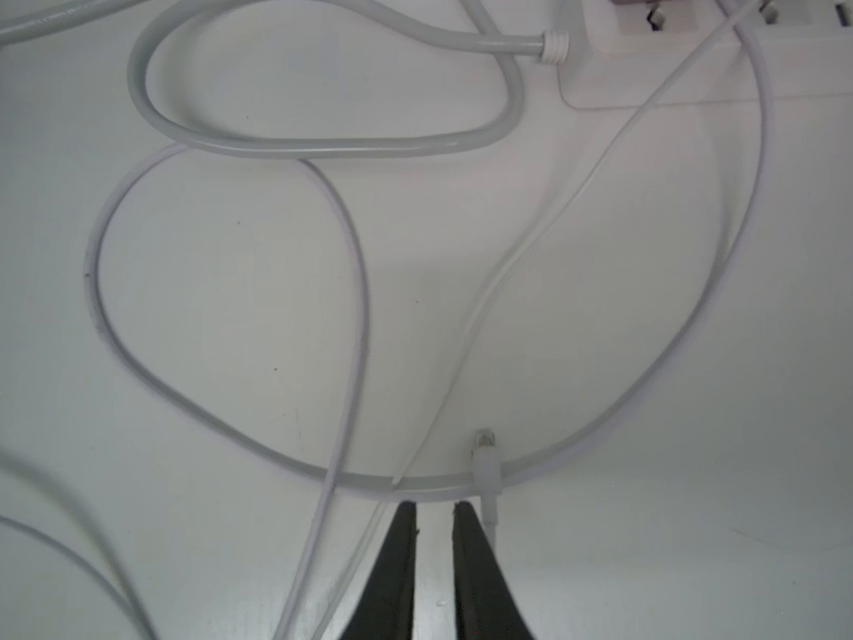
In gripper coordinates, how is the white power strip at (806, 69) offset from the fingertips? Give it in m. 0.174 m to the right, 0.110 m up and 0.138 m forward
